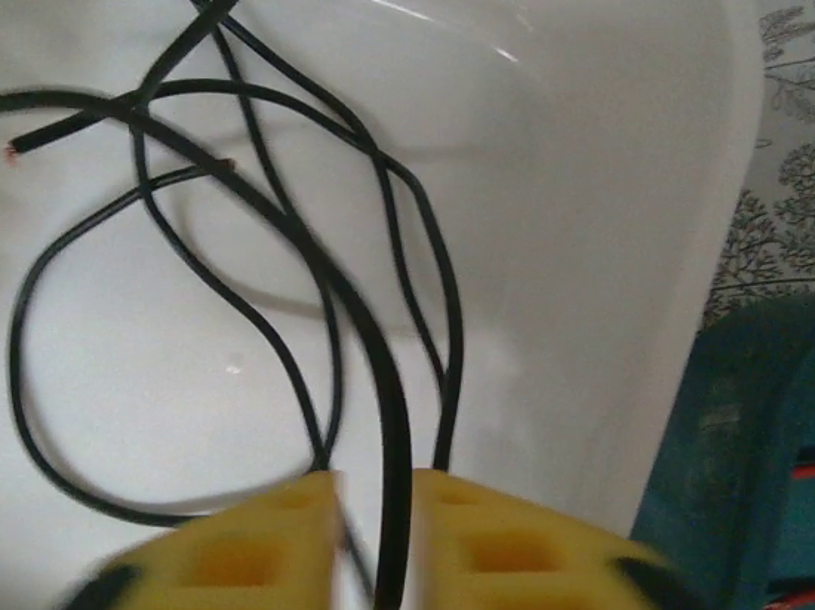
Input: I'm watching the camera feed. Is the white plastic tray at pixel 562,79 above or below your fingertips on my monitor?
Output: Above
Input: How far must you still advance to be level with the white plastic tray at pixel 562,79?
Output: 4.1 in
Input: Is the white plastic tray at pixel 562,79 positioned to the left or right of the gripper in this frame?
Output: Right
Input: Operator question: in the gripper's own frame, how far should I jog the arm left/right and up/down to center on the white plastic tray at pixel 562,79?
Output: Right by 2.2 in / up by 2.1 in
